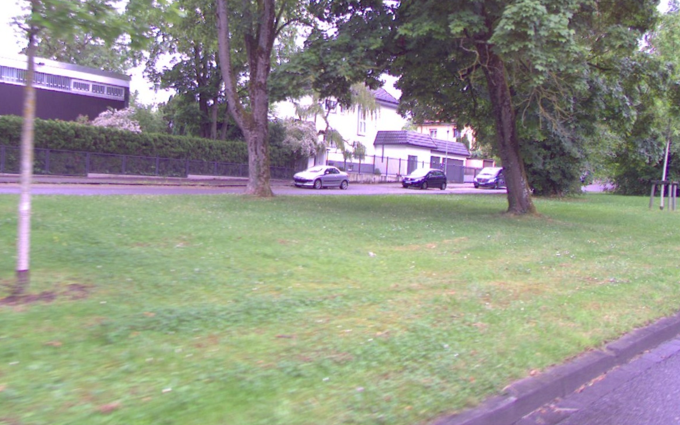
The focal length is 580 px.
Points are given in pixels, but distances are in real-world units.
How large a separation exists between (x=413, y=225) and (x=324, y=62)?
13.8ft

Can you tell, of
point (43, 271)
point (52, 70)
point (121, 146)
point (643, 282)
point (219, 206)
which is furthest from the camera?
point (52, 70)

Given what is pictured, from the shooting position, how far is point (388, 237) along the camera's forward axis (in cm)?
1045

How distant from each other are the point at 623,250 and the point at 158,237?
7.94m

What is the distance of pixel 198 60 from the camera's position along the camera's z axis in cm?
3528

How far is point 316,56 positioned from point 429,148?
46.3m

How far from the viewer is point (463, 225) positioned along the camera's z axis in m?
13.3

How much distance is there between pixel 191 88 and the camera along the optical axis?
112 ft

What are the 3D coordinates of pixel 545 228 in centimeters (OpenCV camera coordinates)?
(442, 32, 1357)

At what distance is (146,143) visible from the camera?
29.6m

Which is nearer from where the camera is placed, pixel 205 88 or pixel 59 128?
pixel 59 128

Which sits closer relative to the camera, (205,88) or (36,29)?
(36,29)

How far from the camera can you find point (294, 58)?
1317 centimetres

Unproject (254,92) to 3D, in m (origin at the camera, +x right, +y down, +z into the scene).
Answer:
(-2.68, -3.63, 17.74)

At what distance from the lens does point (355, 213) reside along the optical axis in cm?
1463

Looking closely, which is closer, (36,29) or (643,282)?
(36,29)

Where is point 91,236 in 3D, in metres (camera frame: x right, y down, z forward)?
(-3.47, 0.34, 7.68)

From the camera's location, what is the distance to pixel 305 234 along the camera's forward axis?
985 cm

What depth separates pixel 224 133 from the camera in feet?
123

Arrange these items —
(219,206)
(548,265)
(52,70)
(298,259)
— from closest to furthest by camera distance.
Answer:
(298,259), (548,265), (219,206), (52,70)

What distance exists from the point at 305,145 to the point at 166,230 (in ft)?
95.6

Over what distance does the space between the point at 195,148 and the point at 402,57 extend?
1796cm

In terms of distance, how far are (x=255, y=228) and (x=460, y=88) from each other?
397 inches
